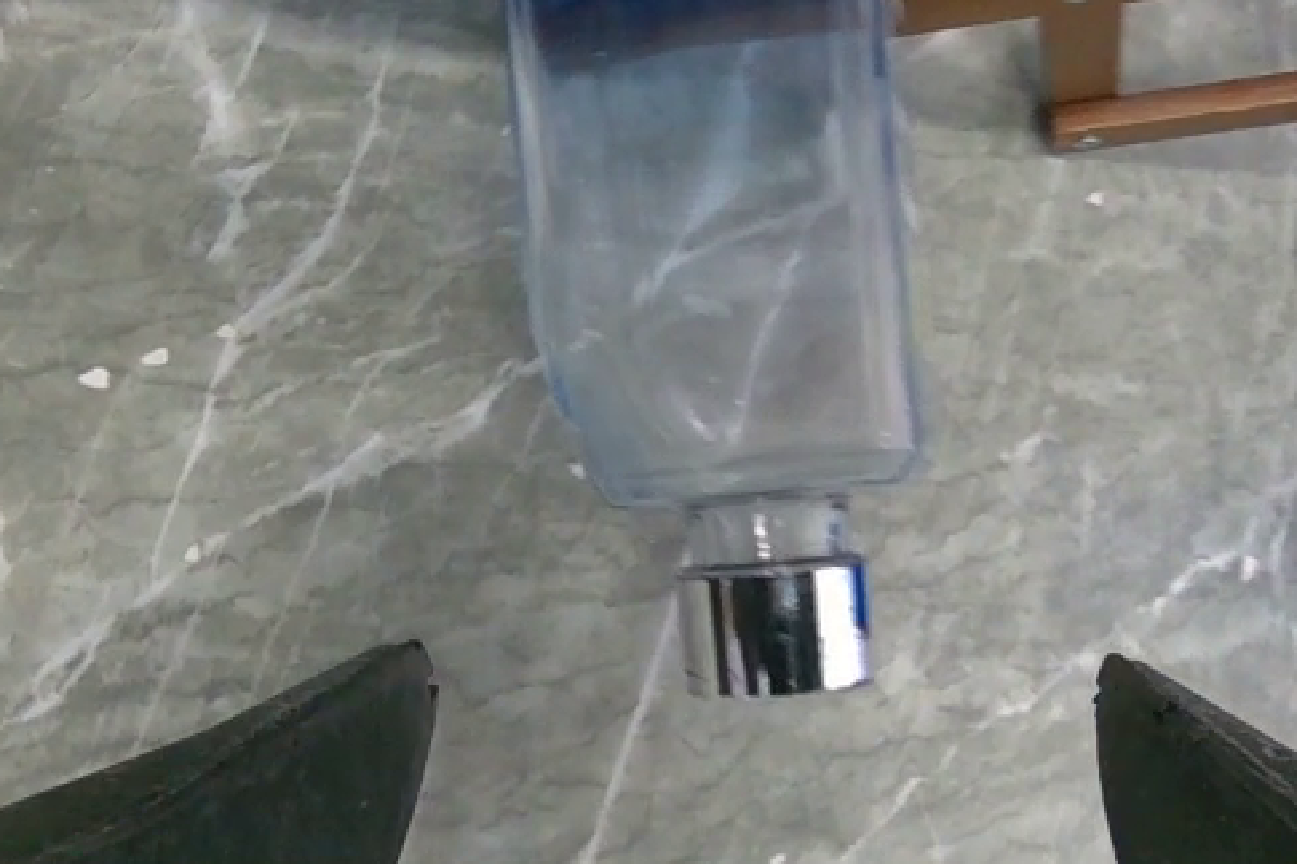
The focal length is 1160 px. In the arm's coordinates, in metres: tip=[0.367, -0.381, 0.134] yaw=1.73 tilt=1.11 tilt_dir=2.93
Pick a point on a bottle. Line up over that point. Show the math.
Bottle: at (696, 1)
Spot straight below the gripper: (455, 666)
Gap right in the picture ≈ 0.002 m
Gap up in the picture ≈ 0.105 m
Picture right, in the arm's axes = (cos(yaw), sin(yaw)) = (cos(1.73), sin(1.73)) = (-0.159, 0.987)
Picture up, in the arm's axes = (-sin(yaw), cos(yaw)) = (-0.987, -0.159)
Move = gap right × picture right + gap up × picture up = 0.002 × (-0.159, 0.987) + 0.105 × (-0.987, -0.159) = (-0.104, -0.015) m
New position = tip + move = (0.367, -0.381) + (-0.104, -0.015) = (0.263, -0.396) m
Distance to move = √((-0.104)² + (-0.015)²) = 0.105 m
Lined up to begin with (within 0.02 m)? 0.105 ≥ 0.02, so no
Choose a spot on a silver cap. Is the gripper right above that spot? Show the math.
Silver cap: at (774, 616)
Spot straight below the gripper: (455, 666)
Gap right in the picture ≈ 0.024 m
Gap up in the picture ≈ 0.009 m
Picture right, in the arm's axes = (cos(yaw), sin(yaw)) = (cos(1.73), sin(1.73)) = (-0.159, 0.987)
Picture up, in the arm's axes = (-sin(yaw), cos(yaw)) = (-0.987, -0.159)
Move = gap right × picture right + gap up × picture up = 0.024 × (-0.159, 0.987) + 0.009 × (-0.987, -0.159) = (-0.013, 0.022) m
New position = tip + move = (0.367, -0.381) + (-0.013, 0.022) = (0.354, -0.359) m
Distance to move = √((-0.013)² + 0.022²) = 0.026 m
Lined up (within 0.02 m)? 0.026 ≥ 0.02, so no
